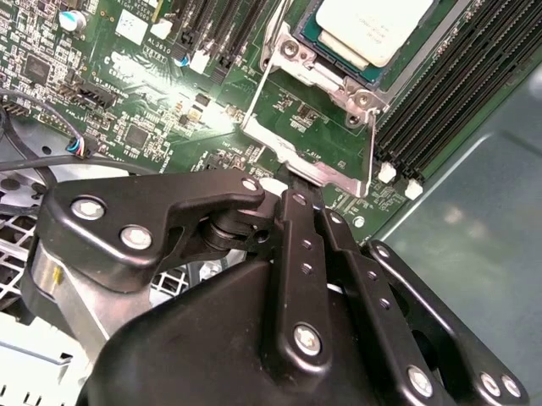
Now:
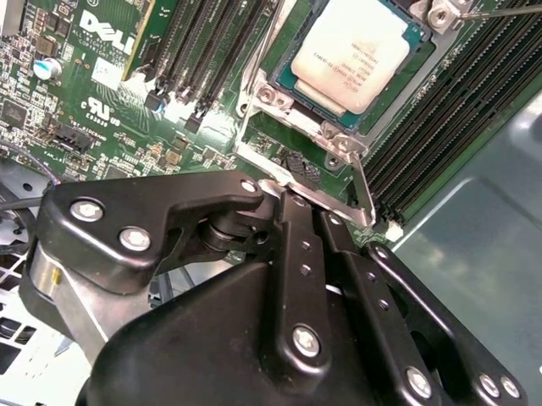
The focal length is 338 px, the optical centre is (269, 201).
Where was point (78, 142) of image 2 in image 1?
[101, 97]
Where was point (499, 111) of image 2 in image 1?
[519, 64]
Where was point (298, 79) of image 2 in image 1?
[322, 30]
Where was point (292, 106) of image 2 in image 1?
[315, 60]
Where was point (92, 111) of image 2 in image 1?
[115, 66]
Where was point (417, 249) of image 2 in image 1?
[435, 207]
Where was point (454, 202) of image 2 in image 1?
[473, 159]
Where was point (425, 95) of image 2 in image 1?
[446, 48]
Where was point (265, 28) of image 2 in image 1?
out of view
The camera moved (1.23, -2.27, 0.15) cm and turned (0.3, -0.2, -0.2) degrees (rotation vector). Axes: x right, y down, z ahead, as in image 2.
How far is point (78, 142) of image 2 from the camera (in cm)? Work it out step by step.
Match in image 1: (101, 97)
Lens distortion: small
With the camera's turn undone = (101, 97) rotated by (-0.3, 0.2, 0.2) degrees = (103, 99)
Shift in y = 99 − 142 = -43 px
Pixels from centre = 99 − 201 = -102 px
Depth = (focal length × move down − pixels from centre × move ahead) / shift = (338 × (-2.27) − (-102) × 0.15) / (-43) = (-767.26 − (-15.3)) / (-43) = -751.96 / (-43) = 17.5 cm
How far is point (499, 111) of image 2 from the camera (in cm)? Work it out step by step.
Match in image 1: (519, 64)
Lens distortion: small
With the camera's turn undone = (519, 64) rotated by (-0.3, 0.2, 0.2) degrees = (521, 67)
Shift in y = 67 − 111 = -44 px
Pixels from centre = 67 − 201 = -134 px
Depth = (focal length × move down − pixels from centre × move ahead) / shift = (338 × (-2.27) − (-134) × 0.15) / (-44) = (-767.26 − (-20.1)) / (-44) = -747.16 / (-44) = 17.0 cm
